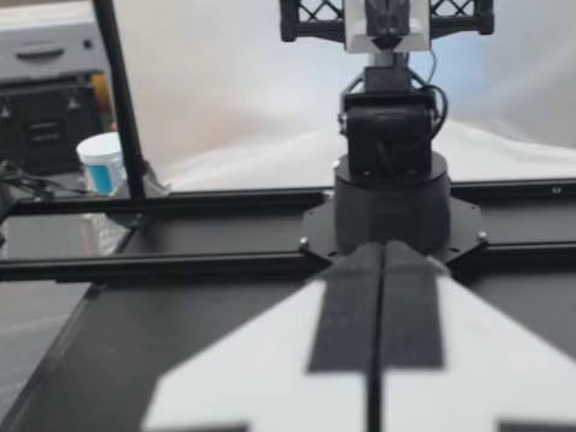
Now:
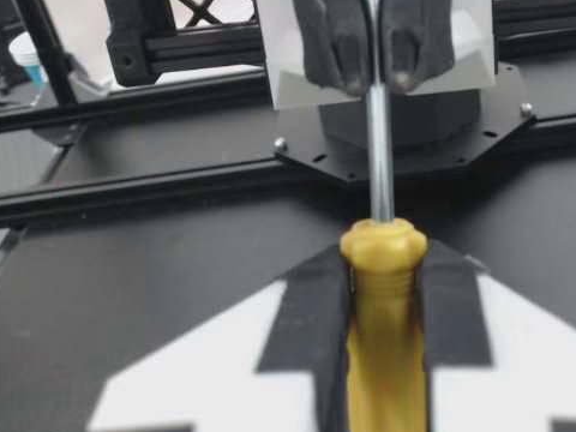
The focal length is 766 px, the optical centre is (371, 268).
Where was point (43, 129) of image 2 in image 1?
[115, 214]
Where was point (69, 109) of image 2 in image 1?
[137, 202]
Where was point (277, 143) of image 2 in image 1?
[302, 240]
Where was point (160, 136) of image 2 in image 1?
[207, 228]
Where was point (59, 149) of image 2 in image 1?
[128, 230]
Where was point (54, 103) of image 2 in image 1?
[127, 196]
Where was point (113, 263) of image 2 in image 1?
[175, 312]
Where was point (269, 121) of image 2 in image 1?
[291, 227]
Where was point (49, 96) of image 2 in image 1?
[125, 190]
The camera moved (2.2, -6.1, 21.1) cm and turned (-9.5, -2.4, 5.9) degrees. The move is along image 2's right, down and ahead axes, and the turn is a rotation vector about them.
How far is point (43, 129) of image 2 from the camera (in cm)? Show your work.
In image 1: (115, 214)
Lens distortion: small
With the camera's turn undone = (115, 214) rotated by (9.5, 2.4, -5.9) degrees = (134, 111)
Parallax in x = 134 - 43 = 91 px
Pixels from centre = 134 - 371 = -237 px
Depth = (focal length * move right - pixels from centre * move ahead) / parallax = (766 * 2.2 - (-237) * 21.1) / 91 = (1685.2 - (-5000.7)) / 91 = 6685.9 / 91 = 73.5 cm
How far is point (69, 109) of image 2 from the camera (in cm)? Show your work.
In image 1: (137, 202)
Lens distortion: small
With the camera's turn undone = (137, 202) rotated by (9.5, 2.4, -5.9) degrees = (154, 96)
Parallax in x = 154 - 69 = 85 px
Pixels from centre = 154 - 371 = -217 px
Depth = (focal length * move right - pixels from centre * move ahead) / parallax = (766 * 2.2 - (-217) * 21.1) / 85 = (1685.2 - (-4578.7)) / 85 = 6263.9 / 85 = 73.7 cm
